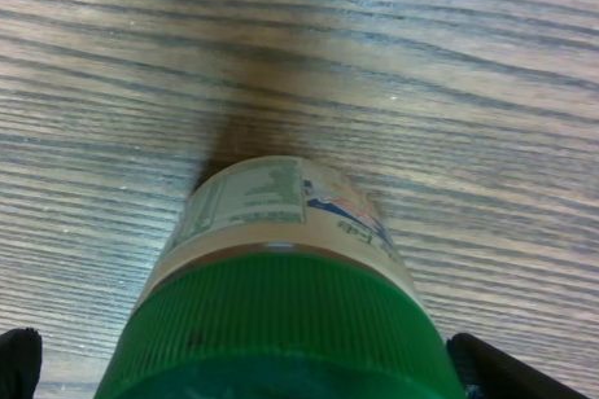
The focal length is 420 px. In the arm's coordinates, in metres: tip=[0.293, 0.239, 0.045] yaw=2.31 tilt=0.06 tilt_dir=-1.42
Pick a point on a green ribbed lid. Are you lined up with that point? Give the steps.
Green ribbed lid: pixel (278, 343)
Spot straight below the gripper: (252, 243)
Offset right in the image ≈ 0.006 m
Offset up in the image ≈ 0.028 m (measured in the arm's xy plane; from this camera angle, the point appears below the landing spot)
Image right, in the arm's axes = (cos(yaw), sin(yaw)) = (cos(2.31), sin(2.31)) = (-0.674, 0.739)
Image up, in the arm's axes = (-sin(yaw), cos(yaw)) = (-0.739, -0.674)
Move = offset right × image right + offset up × image up = 0.006 × (-0.674, 0.739) + 0.028 × (-0.739, -0.674) = (-0.025, -0.014) m
Goal = tip + move = (0.293, 0.239) + (-0.025, -0.014) = (0.268, 0.225) m
Length of the move = √((-0.025)² + (-0.014)²) = 0.029 m
Lined up (within 0.02 m)? 0.029 ≥ 0.02, so no
